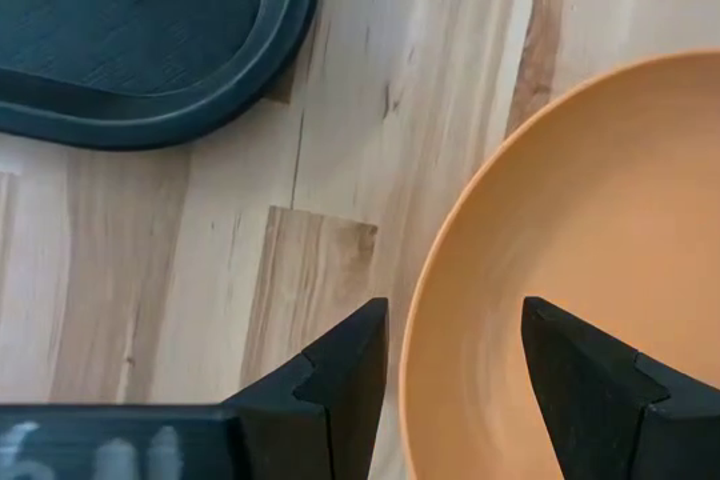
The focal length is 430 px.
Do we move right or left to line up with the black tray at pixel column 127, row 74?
left
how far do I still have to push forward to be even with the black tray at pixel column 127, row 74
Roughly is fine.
7cm
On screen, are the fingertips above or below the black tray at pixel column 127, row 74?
below
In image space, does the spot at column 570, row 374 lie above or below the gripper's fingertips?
below
